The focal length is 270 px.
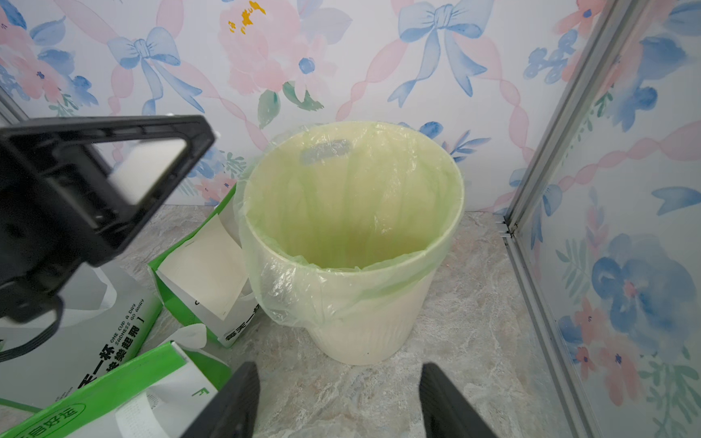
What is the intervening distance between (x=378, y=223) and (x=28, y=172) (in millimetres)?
406

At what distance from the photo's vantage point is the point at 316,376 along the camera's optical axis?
462 millimetres

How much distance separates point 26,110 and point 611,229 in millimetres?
1228

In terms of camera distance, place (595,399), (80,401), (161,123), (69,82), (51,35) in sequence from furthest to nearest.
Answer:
(69,82) → (51,35) → (595,399) → (80,401) → (161,123)

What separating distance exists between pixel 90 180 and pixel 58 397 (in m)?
0.46

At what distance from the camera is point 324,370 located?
46.8cm

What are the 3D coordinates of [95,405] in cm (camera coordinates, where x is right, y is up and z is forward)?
(-20.8, -14.2, 21.5)

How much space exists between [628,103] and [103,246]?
62.0 centimetres

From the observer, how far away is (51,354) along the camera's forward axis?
37.4 centimetres

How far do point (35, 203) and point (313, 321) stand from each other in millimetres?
171

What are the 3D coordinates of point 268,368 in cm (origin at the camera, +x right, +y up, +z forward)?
(-14.5, -24.6, 47.3)

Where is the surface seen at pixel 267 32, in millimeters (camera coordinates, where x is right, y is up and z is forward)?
(-150, 314, 488)

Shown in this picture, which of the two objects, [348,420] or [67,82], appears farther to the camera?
[67,82]

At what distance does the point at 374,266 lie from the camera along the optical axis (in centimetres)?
23.9

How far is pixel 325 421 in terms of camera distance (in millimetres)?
419

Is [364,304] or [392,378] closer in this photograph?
[364,304]

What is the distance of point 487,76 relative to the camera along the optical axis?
0.51 metres

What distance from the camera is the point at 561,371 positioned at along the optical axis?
46.8cm

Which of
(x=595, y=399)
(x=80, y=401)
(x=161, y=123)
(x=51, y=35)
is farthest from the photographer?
(x=51, y=35)

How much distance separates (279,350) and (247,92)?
1.586ft

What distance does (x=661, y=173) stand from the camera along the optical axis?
0.35 metres

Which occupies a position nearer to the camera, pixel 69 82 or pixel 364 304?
pixel 364 304

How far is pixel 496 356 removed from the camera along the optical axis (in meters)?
0.47
